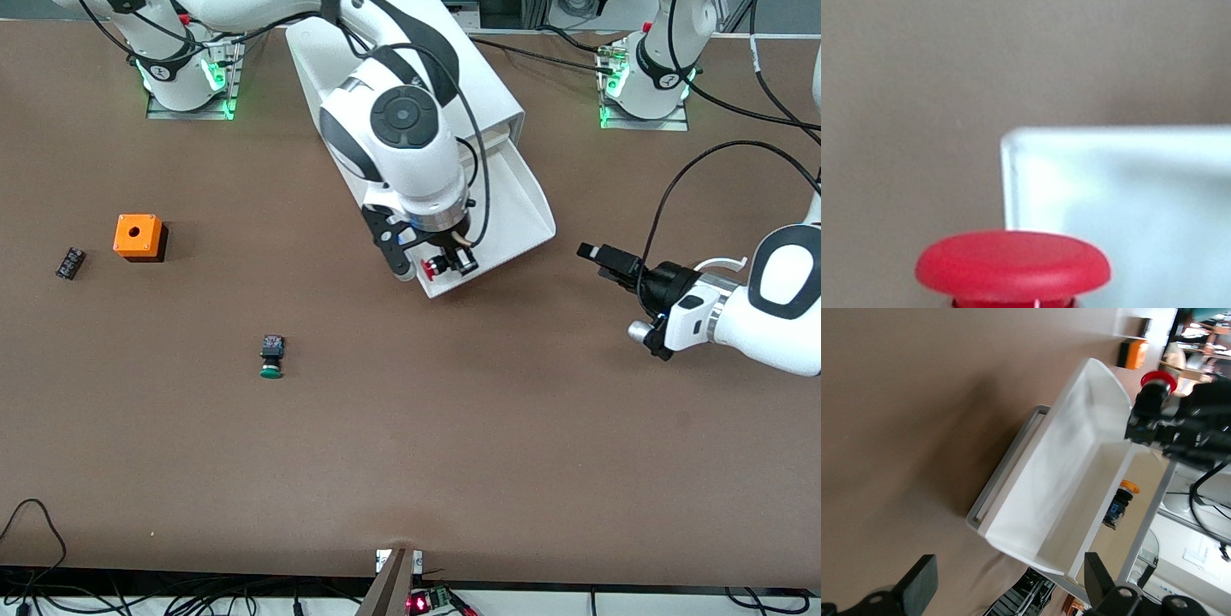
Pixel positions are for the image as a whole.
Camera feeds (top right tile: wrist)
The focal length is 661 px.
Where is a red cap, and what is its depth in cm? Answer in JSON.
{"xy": [1014, 266], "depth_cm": 12.8}
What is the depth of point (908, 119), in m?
0.359
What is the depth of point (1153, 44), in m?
0.335
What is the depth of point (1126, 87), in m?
0.343
